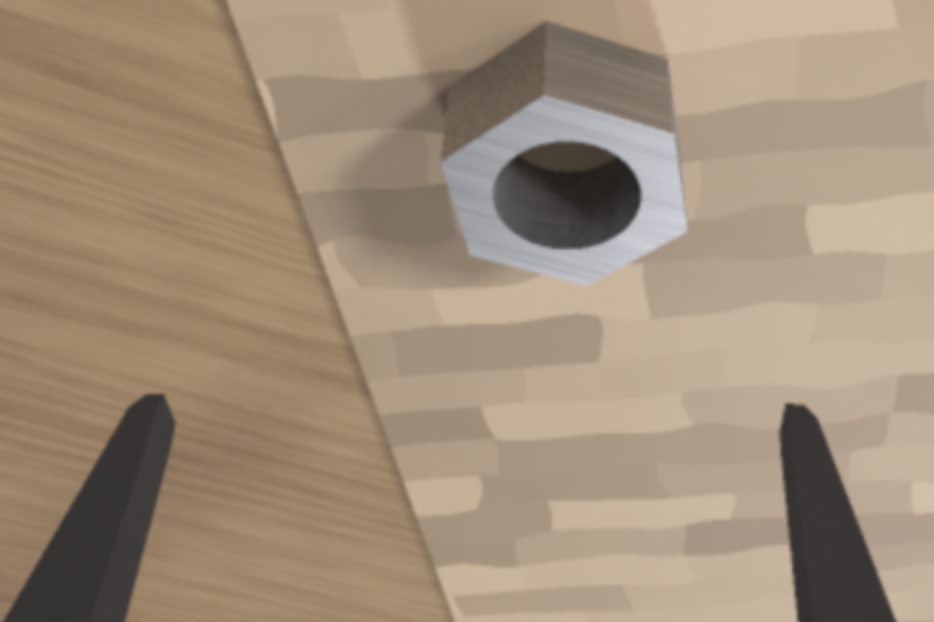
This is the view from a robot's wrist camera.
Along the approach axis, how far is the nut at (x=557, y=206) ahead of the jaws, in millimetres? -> 43
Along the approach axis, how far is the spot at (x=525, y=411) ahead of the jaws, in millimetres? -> 48
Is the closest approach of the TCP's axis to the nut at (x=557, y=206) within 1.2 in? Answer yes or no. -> Yes
